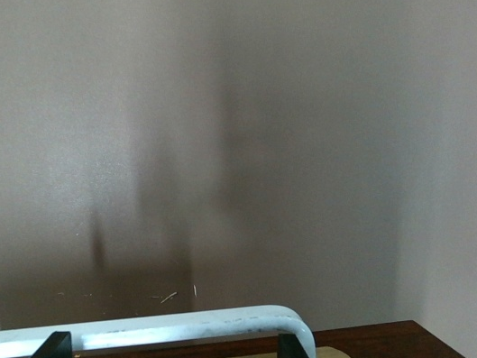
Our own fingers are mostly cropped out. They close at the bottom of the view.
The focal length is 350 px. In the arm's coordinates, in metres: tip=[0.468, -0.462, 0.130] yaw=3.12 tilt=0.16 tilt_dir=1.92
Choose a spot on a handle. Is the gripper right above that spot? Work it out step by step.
Handle: at (123, 336)
Spot straight below the gripper: (176, 244)
Offset right in the picture: about -0.022 m
Offset up in the picture: about 0.011 m, after correcting for the viewing angle (in raw pixels, the point is below the landing spot)
Picture right, in the arm's axes = (cos(yaw), sin(yaw)) = (cos(3.12), sin(3.12)) = (-1.000, 0.022)
Picture up, in the arm's axes = (-sin(yaw), cos(yaw)) = (-0.022, -1.000)
Move = offset right * picture right + offset up * picture up = -0.022 * (-1.000, 0.022) + 0.011 * (-0.022, -1.000) = (0.022, -0.011) m
Target = tip + move = (0.468, -0.462) + (0.022, -0.011) = (0.490, -0.473) m
Distance to move = sqrt(0.022^2 + (-0.011)^2) = 0.025 m
Lined up (within 0.02 m)? 0.025 >= 0.02, so no
